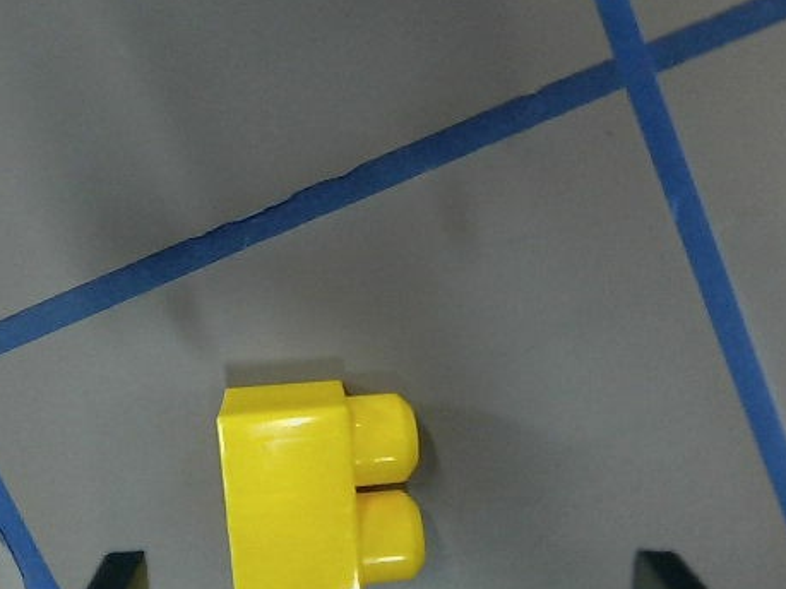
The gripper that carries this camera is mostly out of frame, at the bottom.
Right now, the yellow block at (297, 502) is 0.07 m from the gripper tips.
